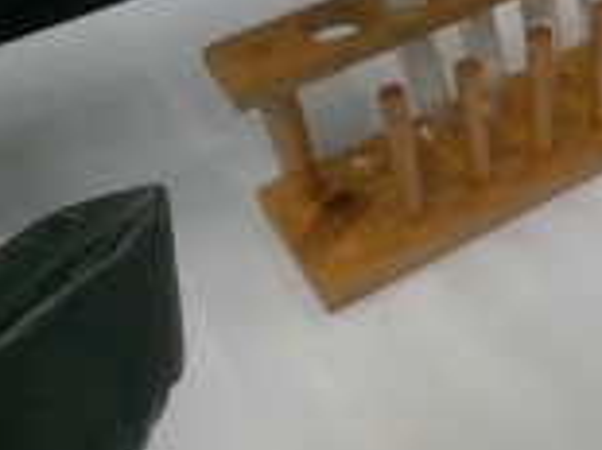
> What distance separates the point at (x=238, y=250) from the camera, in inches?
Somewhere near 14.2 in.
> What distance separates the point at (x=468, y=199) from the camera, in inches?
Somewhere near 12.8 in.
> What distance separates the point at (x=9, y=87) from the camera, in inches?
Somewhere near 19.5 in.
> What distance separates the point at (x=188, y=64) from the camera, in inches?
Somewhere near 18.8 in.
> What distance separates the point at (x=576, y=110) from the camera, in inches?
Somewhere near 13.6 in.
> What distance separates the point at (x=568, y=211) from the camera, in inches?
Somewhere near 12.9 in.
